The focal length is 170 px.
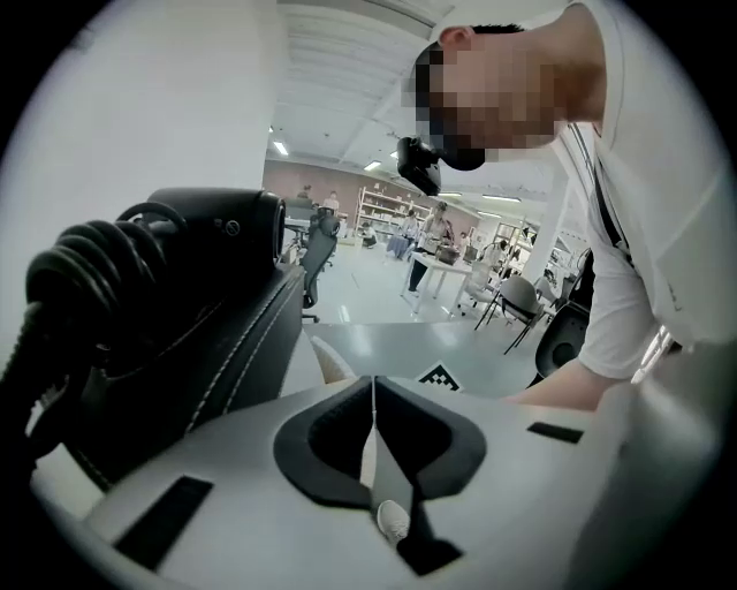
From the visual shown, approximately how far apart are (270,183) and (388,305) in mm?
5489

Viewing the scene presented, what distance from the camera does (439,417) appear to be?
0.056 meters

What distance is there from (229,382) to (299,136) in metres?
5.307

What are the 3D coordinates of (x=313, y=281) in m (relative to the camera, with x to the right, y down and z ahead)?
(-0.447, -0.090, 1.399)

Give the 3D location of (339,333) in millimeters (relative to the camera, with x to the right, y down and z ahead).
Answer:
(-229, 327, 1353)

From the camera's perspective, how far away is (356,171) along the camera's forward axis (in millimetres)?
4590

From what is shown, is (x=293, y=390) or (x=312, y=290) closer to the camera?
(x=293, y=390)

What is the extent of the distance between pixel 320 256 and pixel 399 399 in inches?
55.07

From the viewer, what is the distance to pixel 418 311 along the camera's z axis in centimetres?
256.8

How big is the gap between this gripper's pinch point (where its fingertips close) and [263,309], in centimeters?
8.9

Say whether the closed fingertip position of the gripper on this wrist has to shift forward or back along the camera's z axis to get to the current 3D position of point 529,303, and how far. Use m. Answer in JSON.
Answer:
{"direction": "forward", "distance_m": 1.106}

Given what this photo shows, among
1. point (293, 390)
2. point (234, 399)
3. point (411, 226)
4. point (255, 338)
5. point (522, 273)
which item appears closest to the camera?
point (234, 399)

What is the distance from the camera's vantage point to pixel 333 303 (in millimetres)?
2231

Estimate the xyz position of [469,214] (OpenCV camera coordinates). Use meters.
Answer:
(3.066, -2.357, 4.582)

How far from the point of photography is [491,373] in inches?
50.49

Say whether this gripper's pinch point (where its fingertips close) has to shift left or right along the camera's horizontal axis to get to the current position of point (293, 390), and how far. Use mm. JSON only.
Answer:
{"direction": "left", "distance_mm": 86}

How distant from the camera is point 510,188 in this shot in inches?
122.77

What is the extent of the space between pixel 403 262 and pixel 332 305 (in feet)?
10.157

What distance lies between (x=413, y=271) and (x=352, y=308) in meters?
1.333

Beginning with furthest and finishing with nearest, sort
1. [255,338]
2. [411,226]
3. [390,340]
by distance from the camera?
[411,226] → [390,340] → [255,338]

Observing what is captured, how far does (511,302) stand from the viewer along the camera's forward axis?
1.352 meters

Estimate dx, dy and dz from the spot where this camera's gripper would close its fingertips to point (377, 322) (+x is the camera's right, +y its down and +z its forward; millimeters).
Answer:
(105, 308, 1996)

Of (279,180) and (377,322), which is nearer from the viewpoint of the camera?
(377,322)

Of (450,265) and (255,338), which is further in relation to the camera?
(450,265)

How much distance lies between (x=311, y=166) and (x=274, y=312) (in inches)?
239.36

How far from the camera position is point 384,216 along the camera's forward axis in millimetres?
4841

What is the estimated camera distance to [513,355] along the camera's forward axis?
1574 millimetres
